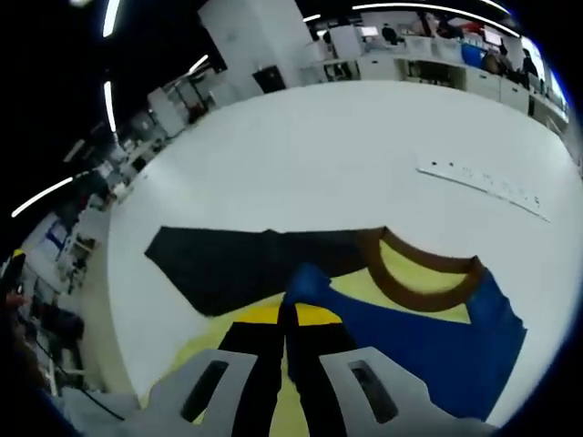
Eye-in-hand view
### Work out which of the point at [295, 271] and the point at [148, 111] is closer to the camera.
The point at [295, 271].

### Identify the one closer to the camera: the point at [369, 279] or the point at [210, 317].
The point at [369, 279].

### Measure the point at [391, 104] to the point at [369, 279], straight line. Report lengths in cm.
49.3cm.

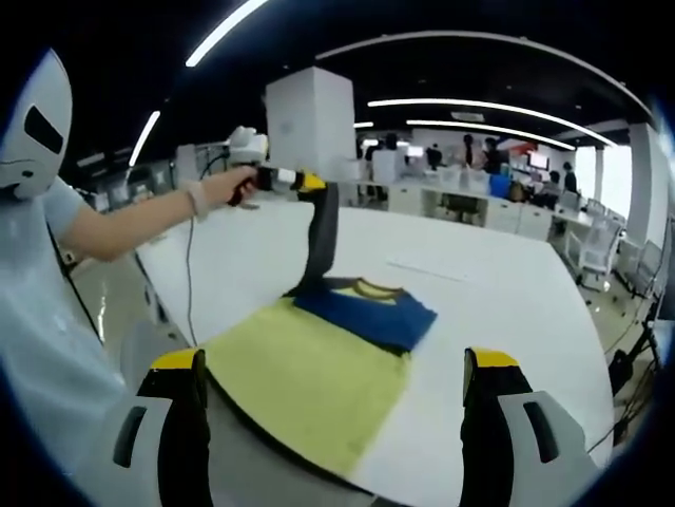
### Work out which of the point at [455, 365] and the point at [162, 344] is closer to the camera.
The point at [455, 365].

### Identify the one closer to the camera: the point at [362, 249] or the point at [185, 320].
The point at [185, 320].

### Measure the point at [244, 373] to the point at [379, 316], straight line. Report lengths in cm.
29.9cm.

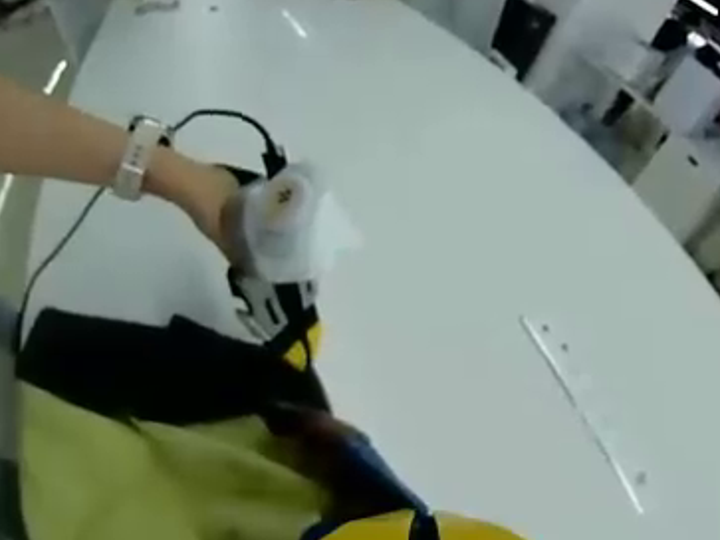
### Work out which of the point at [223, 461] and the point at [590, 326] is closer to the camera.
The point at [223, 461].

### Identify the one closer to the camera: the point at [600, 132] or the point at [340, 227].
The point at [340, 227].

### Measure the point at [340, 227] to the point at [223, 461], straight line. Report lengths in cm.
20.1cm.

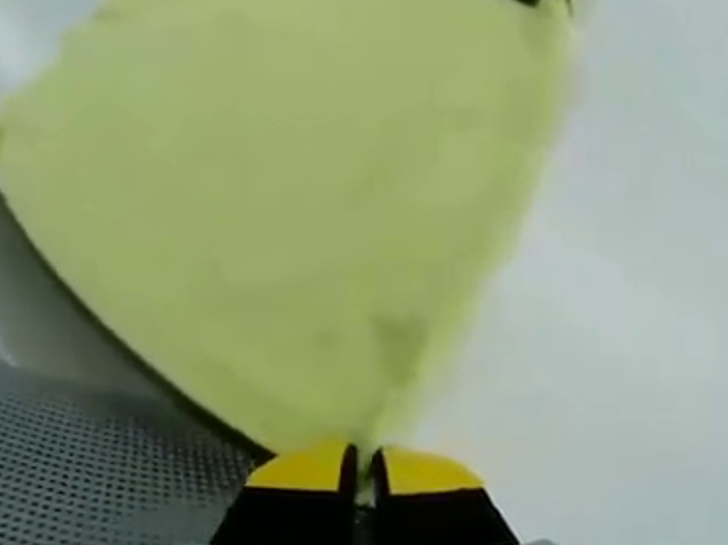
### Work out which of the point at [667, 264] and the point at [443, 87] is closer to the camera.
The point at [667, 264].

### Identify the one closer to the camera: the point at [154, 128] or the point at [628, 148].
The point at [628, 148].

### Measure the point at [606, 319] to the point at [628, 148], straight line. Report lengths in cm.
7.3cm.

